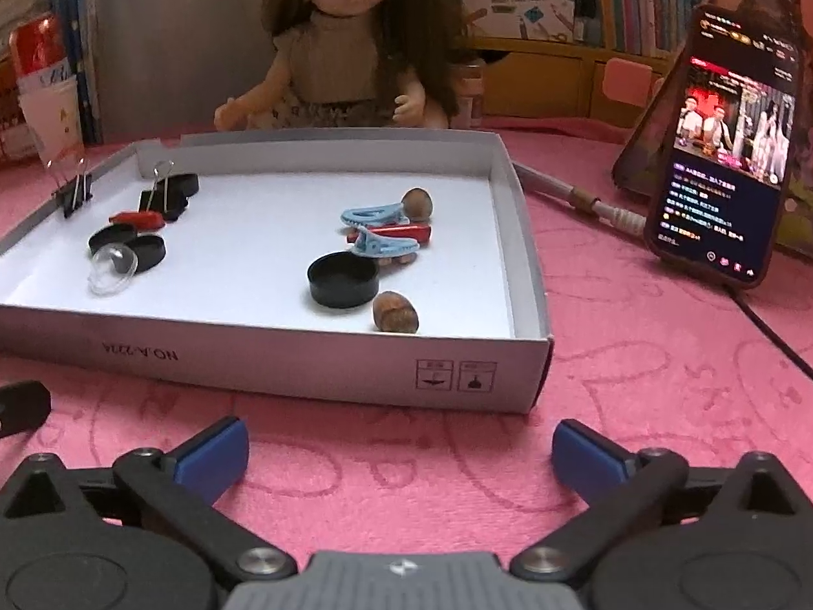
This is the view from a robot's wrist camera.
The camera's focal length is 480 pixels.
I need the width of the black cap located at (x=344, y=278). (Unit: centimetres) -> Something like 3.3 cm.
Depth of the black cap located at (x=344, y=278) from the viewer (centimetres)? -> I'd say 22.0 cm.
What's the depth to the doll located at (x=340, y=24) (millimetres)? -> 357 mm from the camera.
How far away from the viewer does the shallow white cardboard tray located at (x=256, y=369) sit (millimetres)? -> Close to 167 mm.
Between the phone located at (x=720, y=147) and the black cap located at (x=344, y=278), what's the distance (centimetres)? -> Best guess: 22.4 cm.
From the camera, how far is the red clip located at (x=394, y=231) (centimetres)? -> Its depth is about 26.0 cm.
